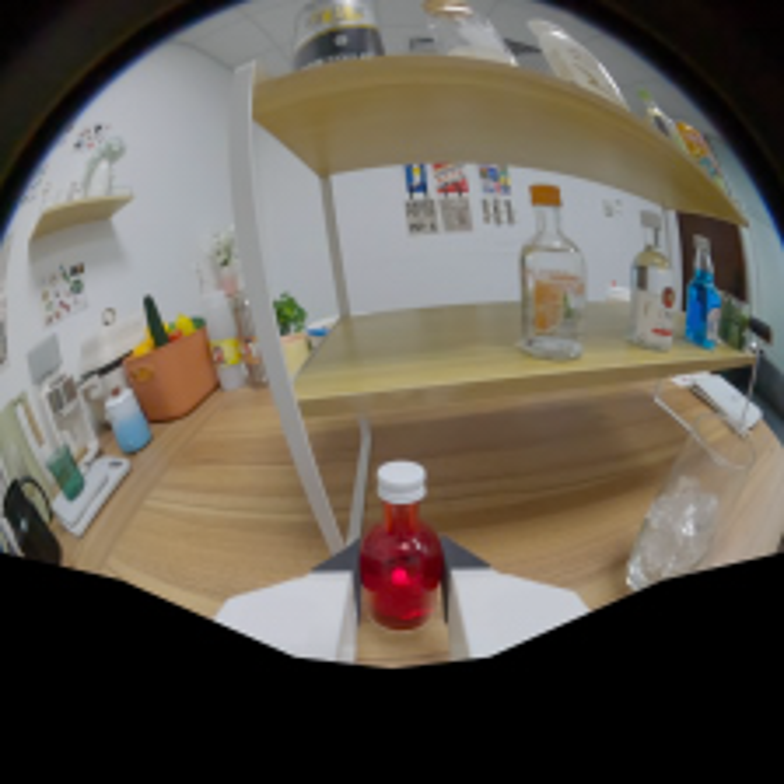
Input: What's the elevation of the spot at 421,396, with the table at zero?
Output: Measured up from the table, the spot at 421,396 is at 6.1 inches.
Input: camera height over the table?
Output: The camera is 8.6 inches above the table.
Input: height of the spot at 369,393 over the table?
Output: Measured up from the table, the spot at 369,393 is at 6.2 inches.
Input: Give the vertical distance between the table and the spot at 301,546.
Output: Measured up from the table, the spot at 301,546 is at 0.0 inches.
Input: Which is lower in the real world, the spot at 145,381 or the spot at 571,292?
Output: Of the spot at 145,381 and the spot at 571,292, the spot at 145,381 is lower.
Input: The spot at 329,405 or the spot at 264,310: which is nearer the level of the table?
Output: The one that's lower is the spot at 329,405.
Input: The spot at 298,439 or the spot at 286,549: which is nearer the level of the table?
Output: Of the spot at 298,439 and the spot at 286,549, the spot at 286,549 is lower.
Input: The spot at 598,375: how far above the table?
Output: The spot at 598,375 is 6.1 inches above the table.
